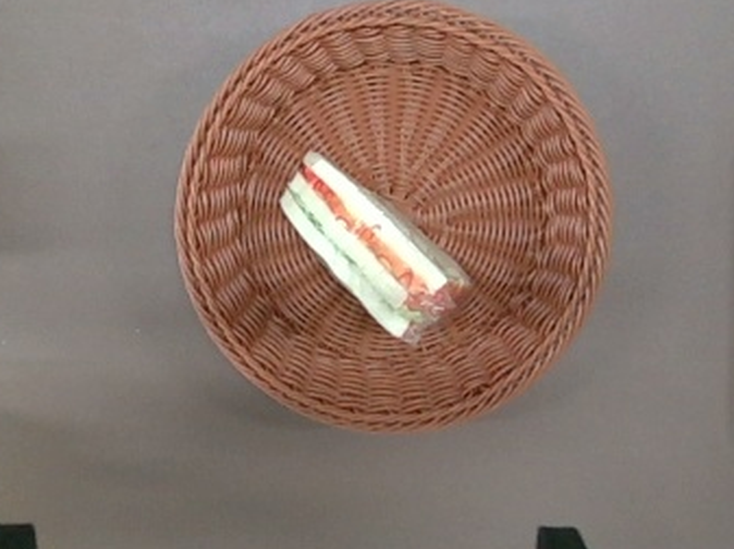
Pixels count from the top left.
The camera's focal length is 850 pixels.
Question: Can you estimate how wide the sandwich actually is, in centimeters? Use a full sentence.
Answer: The physical width of the sandwich comes out to 5.6 cm.

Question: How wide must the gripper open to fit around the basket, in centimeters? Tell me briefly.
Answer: Measured across, the basket comes to 29.3 cm.

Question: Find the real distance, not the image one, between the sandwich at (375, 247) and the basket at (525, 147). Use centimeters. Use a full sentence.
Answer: The actual distance between the sandwich and the basket is close to 15.0 cm.

